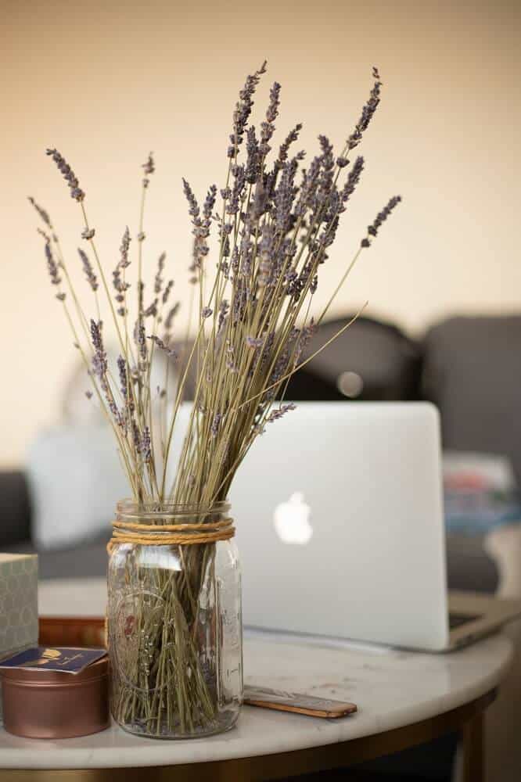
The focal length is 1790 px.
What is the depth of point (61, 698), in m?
1.24
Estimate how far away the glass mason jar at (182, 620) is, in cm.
122.6
